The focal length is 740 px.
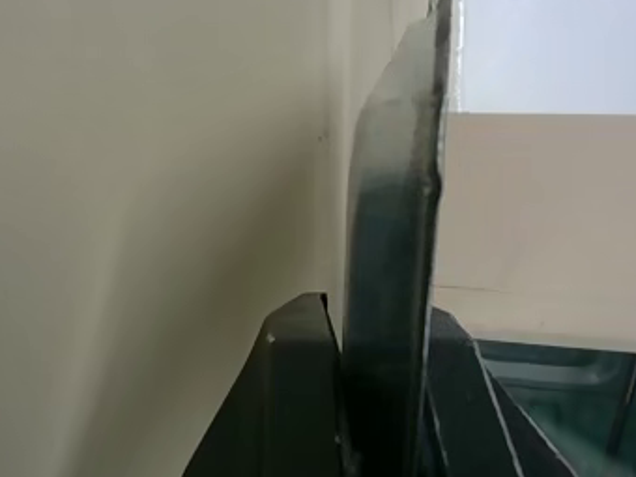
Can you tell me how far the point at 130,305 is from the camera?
86 mm

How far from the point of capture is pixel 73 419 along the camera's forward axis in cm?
7.8

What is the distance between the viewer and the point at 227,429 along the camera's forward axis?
6.7 cm

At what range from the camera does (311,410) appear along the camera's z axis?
65 mm

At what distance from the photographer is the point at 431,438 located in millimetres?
63

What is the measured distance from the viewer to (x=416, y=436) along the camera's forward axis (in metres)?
0.063

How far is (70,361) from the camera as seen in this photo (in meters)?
0.076

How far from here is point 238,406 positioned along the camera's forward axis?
6.9 cm
